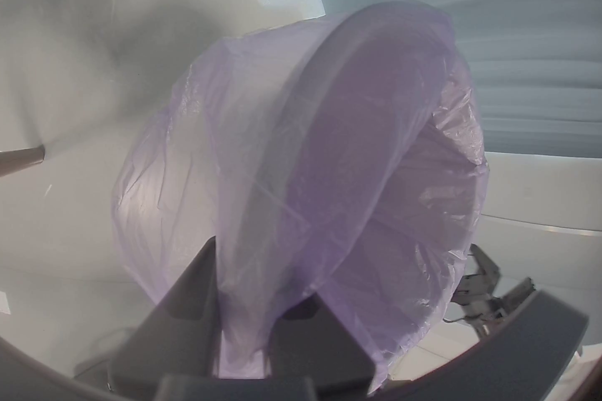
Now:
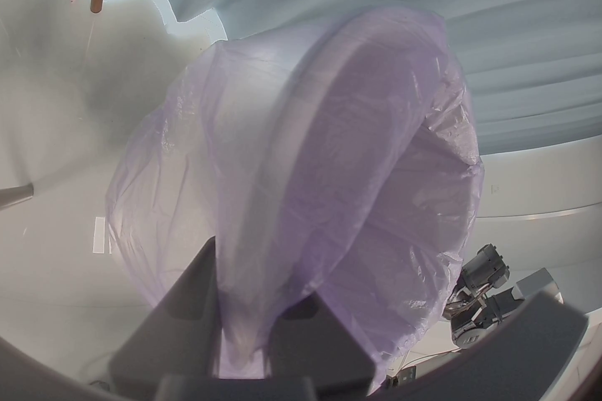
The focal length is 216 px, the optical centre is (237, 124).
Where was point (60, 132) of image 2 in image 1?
[77, 85]
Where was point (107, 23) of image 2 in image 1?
out of view
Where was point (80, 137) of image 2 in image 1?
[100, 92]
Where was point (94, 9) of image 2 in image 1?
out of view
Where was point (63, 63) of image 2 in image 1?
[83, 7]
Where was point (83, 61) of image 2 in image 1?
[107, 4]
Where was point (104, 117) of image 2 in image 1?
[129, 69]
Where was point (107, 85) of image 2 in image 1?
[134, 32]
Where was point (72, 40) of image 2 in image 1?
out of view
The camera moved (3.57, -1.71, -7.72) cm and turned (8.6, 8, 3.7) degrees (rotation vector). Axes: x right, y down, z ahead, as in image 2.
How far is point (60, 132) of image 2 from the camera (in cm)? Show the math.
In image 1: (77, 85)
Lens distortion: too large to triangulate
Estimated depth ≈ 35.5 cm
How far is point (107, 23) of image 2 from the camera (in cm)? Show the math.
In image 1: out of view, so can't triangulate
Estimated depth ≈ 43.1 cm
